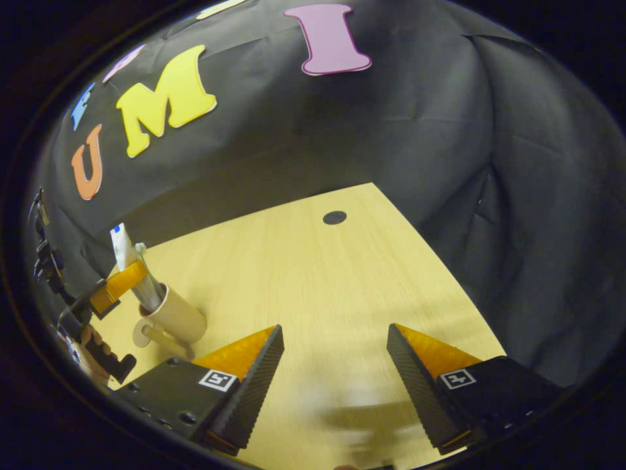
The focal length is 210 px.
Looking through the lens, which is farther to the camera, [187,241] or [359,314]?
[187,241]

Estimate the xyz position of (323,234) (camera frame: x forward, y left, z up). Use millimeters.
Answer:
(420, -21, 3)

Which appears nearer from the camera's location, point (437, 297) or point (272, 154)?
point (437, 297)

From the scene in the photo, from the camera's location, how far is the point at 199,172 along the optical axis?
19.25 inches

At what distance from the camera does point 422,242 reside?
12.77 inches

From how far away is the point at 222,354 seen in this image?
95mm

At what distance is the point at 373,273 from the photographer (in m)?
0.301

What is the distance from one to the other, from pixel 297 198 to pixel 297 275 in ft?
1.018

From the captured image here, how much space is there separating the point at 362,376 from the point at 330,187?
507mm

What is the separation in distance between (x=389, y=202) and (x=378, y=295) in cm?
27.3

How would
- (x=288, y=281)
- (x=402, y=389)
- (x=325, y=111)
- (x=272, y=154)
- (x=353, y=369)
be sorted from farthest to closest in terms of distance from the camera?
1. (x=272, y=154)
2. (x=325, y=111)
3. (x=288, y=281)
4. (x=353, y=369)
5. (x=402, y=389)

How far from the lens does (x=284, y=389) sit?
18.0 centimetres

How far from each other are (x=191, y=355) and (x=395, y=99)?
71.3 centimetres

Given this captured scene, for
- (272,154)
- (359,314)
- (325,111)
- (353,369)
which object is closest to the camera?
(353,369)

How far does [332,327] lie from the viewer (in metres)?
0.242

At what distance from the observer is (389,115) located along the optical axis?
16.87 inches

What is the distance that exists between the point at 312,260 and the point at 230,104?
0.437 metres

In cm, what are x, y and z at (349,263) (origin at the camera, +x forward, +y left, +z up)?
(33.2, -5.7, -5.0)

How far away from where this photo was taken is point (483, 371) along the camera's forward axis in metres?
0.051

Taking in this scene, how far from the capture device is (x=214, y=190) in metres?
0.534

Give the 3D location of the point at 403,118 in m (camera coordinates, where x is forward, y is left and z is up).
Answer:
(0.430, -0.213, 0.337)

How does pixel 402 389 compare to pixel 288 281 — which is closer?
pixel 402 389

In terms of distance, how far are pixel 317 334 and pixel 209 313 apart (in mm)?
198
